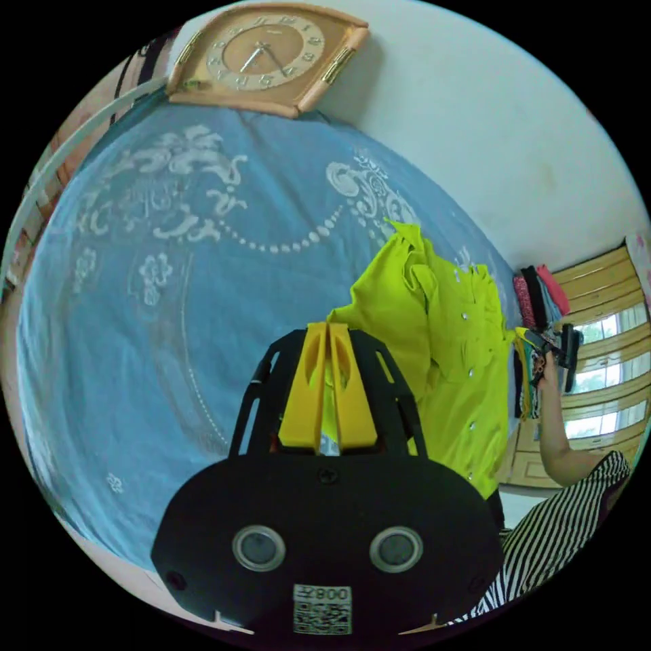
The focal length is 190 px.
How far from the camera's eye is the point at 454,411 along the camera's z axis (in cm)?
33.1

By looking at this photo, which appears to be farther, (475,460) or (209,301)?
(475,460)

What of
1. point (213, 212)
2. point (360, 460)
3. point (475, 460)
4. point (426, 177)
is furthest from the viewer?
point (426, 177)

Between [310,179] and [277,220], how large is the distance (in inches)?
4.70

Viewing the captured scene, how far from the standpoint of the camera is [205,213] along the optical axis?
7.01 inches

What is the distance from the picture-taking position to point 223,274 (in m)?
0.18

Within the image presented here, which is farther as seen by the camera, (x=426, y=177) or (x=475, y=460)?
(x=426, y=177)

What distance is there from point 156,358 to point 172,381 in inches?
1.09

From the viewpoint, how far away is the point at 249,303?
7.53 inches

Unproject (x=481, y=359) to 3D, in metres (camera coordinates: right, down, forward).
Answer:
(0.416, 0.077, 0.411)

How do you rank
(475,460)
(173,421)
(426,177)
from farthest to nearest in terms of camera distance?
(426,177) > (475,460) > (173,421)

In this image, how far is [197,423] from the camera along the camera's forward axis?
0.482 ft

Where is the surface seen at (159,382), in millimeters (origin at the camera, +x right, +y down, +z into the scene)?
(-162, 50, 137)

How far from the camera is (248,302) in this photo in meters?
0.19

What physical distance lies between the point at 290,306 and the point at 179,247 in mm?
148

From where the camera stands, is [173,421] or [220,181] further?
[220,181]

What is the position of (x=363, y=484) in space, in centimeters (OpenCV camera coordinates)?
(1.0, 4.4, 4.4)

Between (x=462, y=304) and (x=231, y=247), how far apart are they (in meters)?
0.49

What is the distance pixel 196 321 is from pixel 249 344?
6.0 centimetres

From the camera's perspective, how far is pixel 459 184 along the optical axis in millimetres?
504

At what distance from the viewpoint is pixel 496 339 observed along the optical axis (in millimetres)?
460

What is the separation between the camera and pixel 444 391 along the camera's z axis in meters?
0.32

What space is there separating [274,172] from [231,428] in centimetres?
34.8
